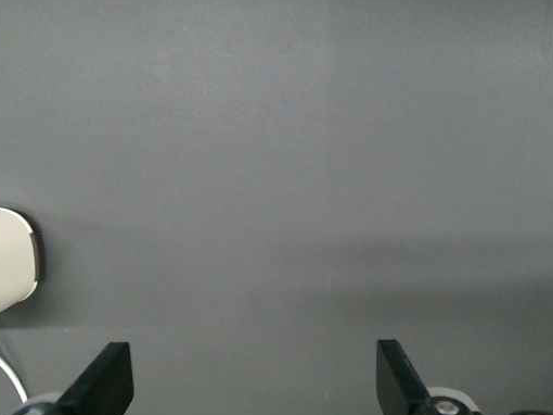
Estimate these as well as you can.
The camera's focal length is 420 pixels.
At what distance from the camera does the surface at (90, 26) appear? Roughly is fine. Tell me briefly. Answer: The estimated depth of the surface at (90, 26) from the camera is 21 inches.
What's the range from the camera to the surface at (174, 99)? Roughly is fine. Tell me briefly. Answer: The surface at (174, 99) is at a depth of 22 inches.
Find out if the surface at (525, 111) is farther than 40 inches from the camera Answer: Nope
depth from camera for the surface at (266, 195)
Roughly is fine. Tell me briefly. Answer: The range from the camera to the surface at (266, 195) is 22 inches.
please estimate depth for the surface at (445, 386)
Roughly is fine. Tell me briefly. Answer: The surface at (445, 386) lies at roughly 24 inches from the camera.
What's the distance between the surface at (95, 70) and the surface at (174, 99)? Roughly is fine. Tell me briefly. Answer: From the surface at (95, 70) to the surface at (174, 99) it is 4 inches.
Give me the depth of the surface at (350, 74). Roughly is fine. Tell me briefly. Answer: The surface at (350, 74) sits 21 inches from the camera.
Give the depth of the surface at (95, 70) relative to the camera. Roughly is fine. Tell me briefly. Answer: The camera sees the surface at (95, 70) at a depth of 21 inches.
